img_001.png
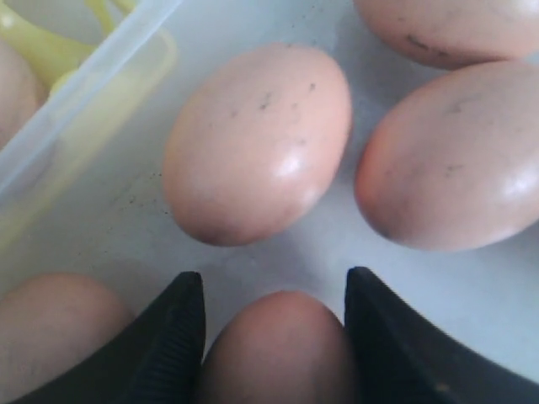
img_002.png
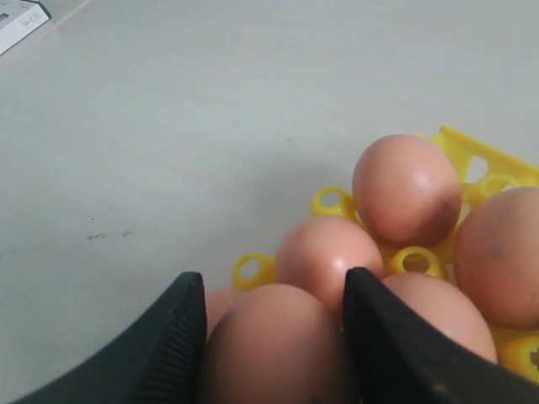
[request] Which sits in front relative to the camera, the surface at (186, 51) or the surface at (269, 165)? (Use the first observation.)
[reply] surface at (269, 165)
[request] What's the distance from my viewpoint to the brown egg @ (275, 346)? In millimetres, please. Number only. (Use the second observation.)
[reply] 91
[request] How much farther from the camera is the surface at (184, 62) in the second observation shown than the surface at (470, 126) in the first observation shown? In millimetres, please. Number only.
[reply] 315
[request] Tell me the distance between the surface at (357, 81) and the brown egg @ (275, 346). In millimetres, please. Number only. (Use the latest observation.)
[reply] 253
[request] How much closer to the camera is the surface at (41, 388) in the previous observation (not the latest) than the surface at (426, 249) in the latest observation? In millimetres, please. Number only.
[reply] 91
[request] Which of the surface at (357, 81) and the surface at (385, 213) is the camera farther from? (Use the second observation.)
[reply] surface at (357, 81)
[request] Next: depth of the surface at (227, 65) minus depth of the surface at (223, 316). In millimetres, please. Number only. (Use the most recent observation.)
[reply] 269
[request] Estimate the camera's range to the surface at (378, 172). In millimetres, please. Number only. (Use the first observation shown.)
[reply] 99
